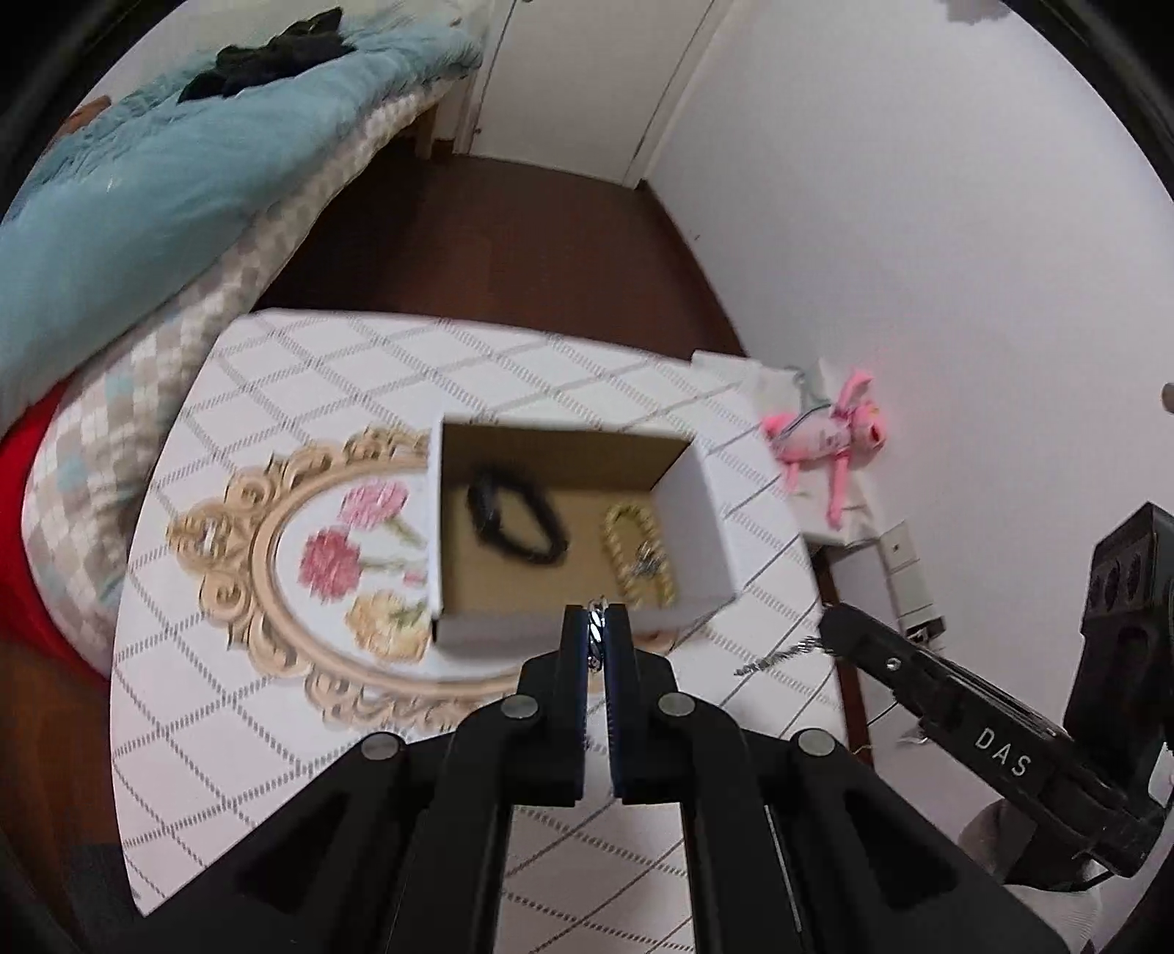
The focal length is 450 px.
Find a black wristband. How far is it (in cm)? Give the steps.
Pixel: (486, 481)
Edge pixels: (468, 493), (567, 541)
Apparent size = sqrt((567 - 468)^2 + (541 - 493)^2) = 110 px
Actual size ≈ 7.4 cm
Depth = focal length * actual size / apparent size = 450 * 7.4 / 110 = 30.3 cm
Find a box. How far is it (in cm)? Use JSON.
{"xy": [585, 465], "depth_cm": 31.3}
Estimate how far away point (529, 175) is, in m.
1.628
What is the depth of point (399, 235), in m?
1.119
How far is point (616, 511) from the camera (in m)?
0.334
